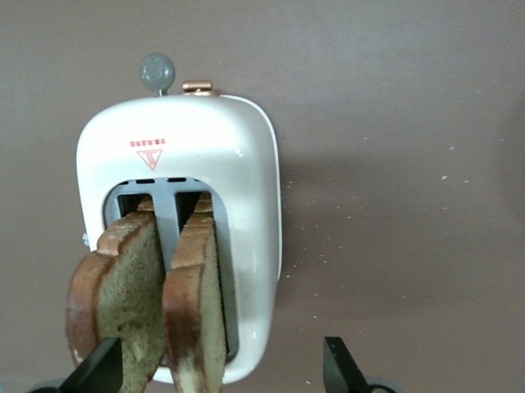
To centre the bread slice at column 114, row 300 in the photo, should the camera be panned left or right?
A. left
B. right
A
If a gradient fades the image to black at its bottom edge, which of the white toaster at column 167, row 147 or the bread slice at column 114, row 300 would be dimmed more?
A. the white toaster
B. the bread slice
B
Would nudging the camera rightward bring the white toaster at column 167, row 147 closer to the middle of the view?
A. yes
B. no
B
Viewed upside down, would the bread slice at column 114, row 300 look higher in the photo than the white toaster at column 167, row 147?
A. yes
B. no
A
